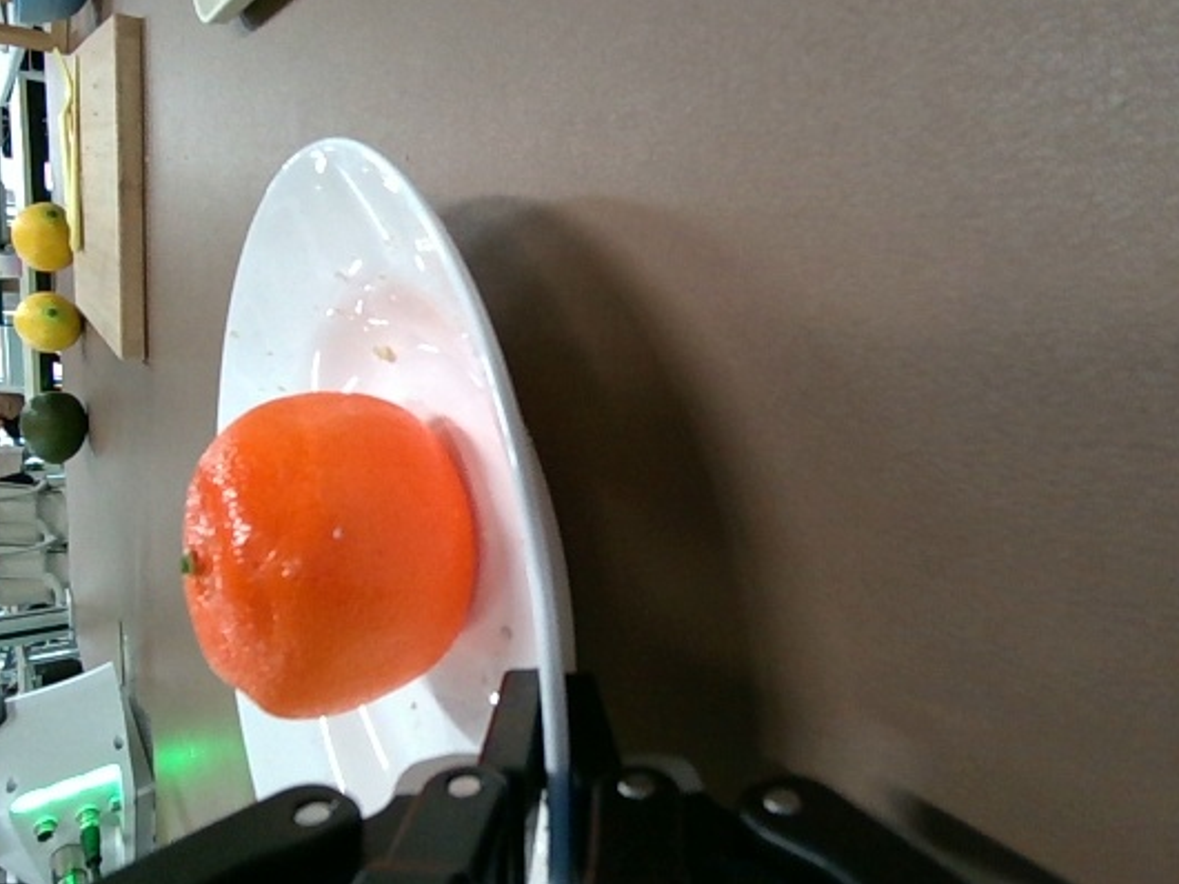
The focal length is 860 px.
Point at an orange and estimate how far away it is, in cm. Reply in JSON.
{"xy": [329, 518], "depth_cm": 16.9}
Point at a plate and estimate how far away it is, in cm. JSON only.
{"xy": [354, 287], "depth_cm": 22.2}
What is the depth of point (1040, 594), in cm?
10.5
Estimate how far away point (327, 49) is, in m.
0.294
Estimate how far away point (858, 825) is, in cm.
10.8
